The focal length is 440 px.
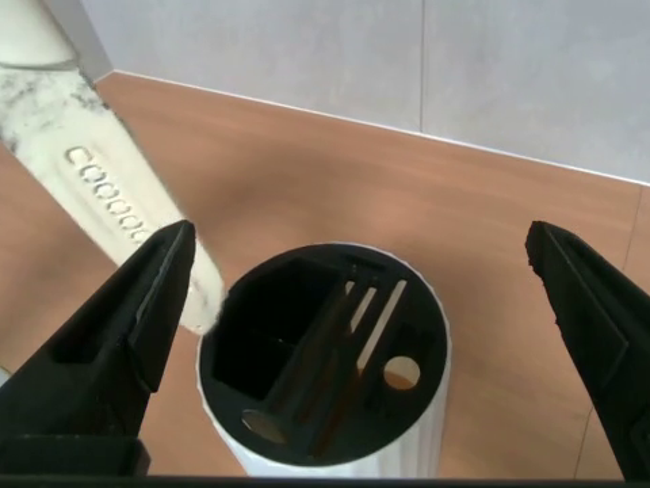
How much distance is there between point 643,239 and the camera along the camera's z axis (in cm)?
48.3

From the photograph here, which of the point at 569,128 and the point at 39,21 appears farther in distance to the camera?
the point at 569,128

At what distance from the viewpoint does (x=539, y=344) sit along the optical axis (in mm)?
418

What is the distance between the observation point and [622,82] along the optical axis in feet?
1.565

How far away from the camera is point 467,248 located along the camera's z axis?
20.27 inches

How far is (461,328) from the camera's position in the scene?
1.459ft

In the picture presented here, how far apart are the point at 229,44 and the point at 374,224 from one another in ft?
1.534

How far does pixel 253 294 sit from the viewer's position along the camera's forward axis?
0.286 metres

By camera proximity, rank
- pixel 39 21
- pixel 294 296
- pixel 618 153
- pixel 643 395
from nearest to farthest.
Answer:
pixel 643 395, pixel 39 21, pixel 294 296, pixel 618 153

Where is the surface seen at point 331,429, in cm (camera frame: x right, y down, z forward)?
(0.3, 9.7, 23.1)

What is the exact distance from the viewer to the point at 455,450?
1.210ft

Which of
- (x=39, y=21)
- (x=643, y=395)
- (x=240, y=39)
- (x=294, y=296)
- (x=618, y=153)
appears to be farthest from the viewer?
(x=240, y=39)

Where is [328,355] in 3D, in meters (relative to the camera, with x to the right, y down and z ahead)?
(0.002, 0.065, 0.257)

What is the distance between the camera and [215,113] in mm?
863

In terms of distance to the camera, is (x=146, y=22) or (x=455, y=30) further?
(x=146, y=22)

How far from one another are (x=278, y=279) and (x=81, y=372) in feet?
0.708

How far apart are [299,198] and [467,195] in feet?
0.755

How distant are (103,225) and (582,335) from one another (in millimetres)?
188

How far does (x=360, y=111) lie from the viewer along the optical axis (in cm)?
72.7

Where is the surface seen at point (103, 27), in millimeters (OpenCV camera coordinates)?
(-493, -481, 981)

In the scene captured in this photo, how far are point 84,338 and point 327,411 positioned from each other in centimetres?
17.4

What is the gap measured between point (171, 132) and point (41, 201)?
0.827ft
